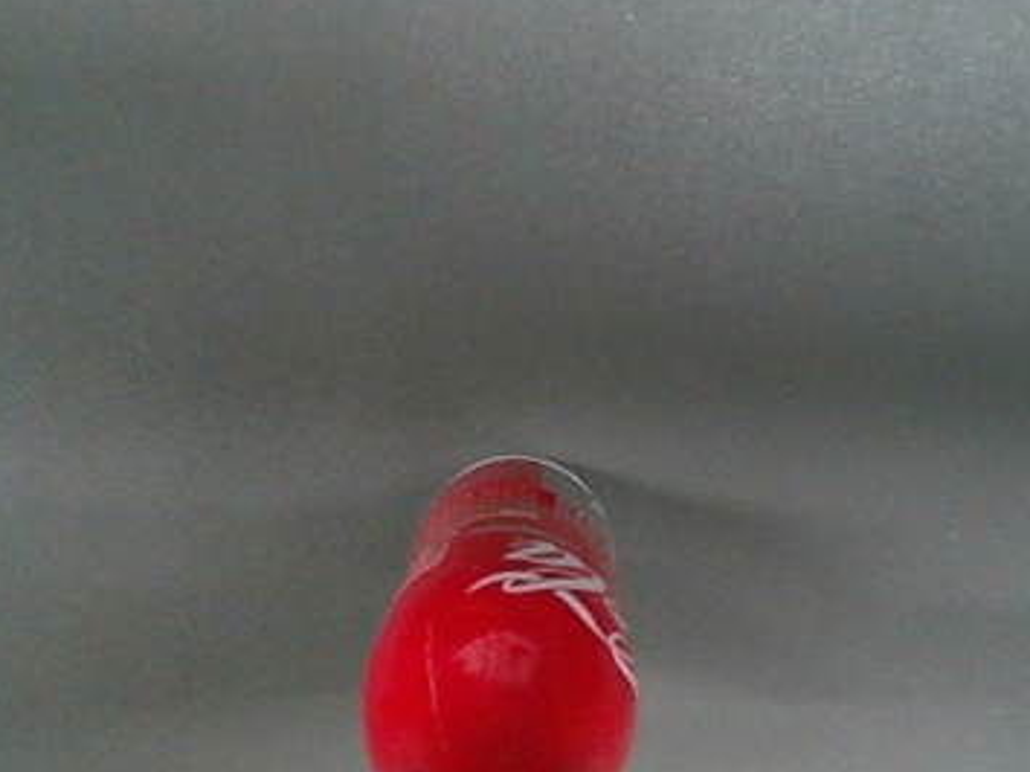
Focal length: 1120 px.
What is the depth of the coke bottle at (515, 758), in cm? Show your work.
Actual size ≈ 4.2 cm
Edges: (369, 758), (625, 758)
Size in the image = 625 - 369 = 256 px
Depth = focal length · actual size / size in the image = 1120 · 4.2 / 256 = 18.4 cm
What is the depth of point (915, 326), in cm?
29.8
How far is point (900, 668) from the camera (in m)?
0.32
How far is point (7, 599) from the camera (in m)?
0.31
